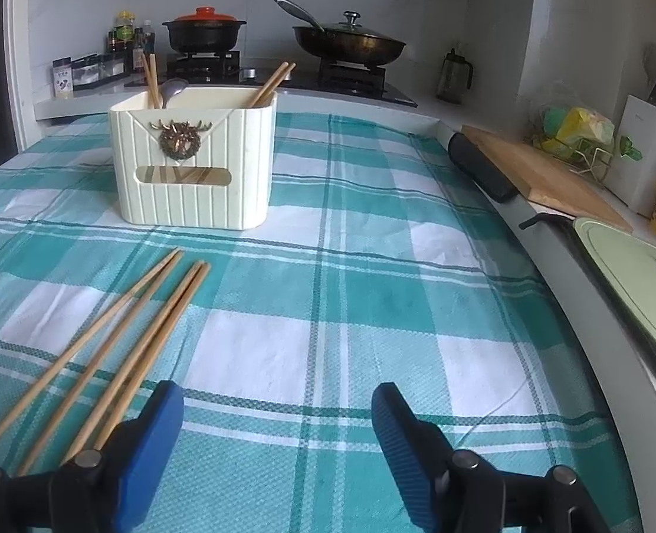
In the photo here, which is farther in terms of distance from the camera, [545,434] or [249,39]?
[249,39]

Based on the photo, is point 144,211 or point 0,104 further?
point 0,104

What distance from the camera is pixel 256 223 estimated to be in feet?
1.176

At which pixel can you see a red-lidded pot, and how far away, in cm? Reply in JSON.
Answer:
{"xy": [203, 28], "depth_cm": 79.6}

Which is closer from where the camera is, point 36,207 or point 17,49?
point 36,207

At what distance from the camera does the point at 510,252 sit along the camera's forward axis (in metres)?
0.401

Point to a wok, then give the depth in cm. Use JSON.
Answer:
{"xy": [350, 43], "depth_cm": 79.6}

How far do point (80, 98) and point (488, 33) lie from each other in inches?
45.84

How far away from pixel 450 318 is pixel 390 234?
0.127 metres

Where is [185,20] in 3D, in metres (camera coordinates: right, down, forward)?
(-0.358, -0.687, 0.771)

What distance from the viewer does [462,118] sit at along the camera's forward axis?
82.2cm

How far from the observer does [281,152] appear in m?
0.551

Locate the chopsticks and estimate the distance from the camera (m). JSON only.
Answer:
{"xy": [104, 351], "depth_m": 0.205}

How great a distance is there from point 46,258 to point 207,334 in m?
0.197

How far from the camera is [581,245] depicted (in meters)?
0.297

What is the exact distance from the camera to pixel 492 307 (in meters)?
0.313

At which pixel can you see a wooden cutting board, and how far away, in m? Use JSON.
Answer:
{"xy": [541, 175], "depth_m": 0.455}

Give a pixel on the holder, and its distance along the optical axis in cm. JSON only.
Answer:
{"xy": [194, 157], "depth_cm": 30.2}

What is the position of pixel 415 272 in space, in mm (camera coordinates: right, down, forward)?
(83, 5, 338)

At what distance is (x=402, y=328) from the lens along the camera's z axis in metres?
0.275

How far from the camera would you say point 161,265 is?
0.939ft

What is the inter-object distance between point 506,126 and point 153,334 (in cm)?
94.9
